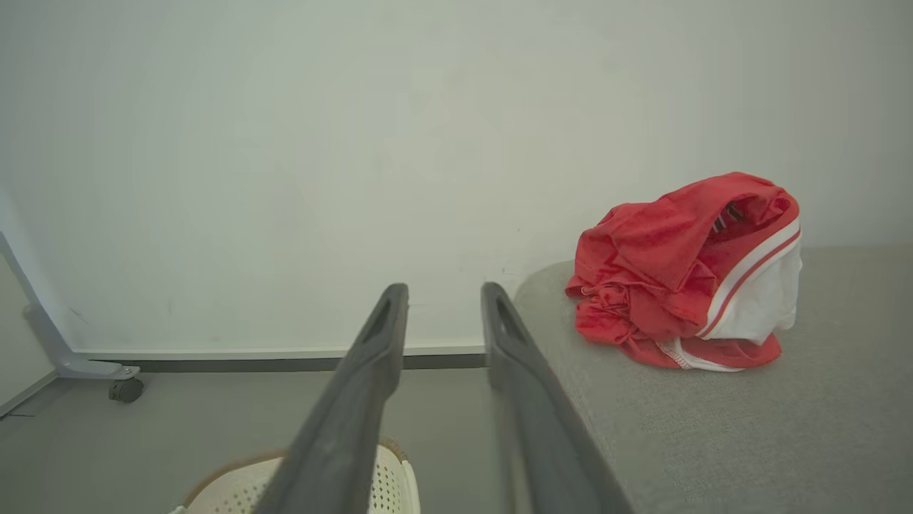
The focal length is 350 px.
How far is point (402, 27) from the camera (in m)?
0.540
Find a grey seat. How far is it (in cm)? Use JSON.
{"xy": [778, 437], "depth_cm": 23.9}
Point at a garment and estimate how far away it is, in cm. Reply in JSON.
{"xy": [689, 263], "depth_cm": 27.8}
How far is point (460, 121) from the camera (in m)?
0.598
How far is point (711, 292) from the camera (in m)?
0.291
